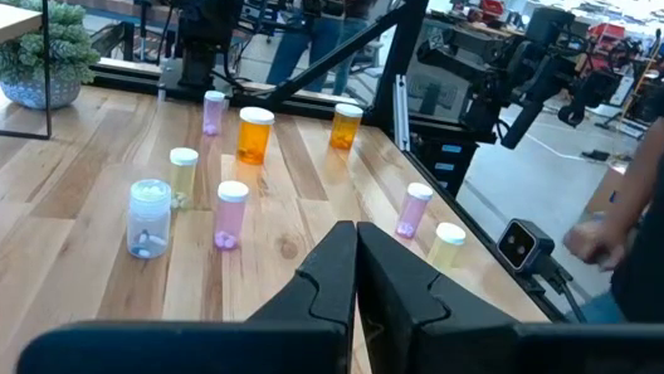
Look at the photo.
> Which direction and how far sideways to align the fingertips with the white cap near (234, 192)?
From here, 9.3 cm left.
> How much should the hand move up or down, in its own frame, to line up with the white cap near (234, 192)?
The up/down offset of the white cap near (234, 192) from the tool axis, in the tool frame, is 8.8 cm down.
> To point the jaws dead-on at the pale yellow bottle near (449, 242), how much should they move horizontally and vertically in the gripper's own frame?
The gripper should go 10.9 cm right and 14.3 cm down.
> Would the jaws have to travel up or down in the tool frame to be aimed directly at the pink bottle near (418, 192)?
To aim directly at the pink bottle near (418, 192), the end effector must shift, in its own frame, down.
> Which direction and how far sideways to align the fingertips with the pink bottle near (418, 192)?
From here, 9.5 cm right.
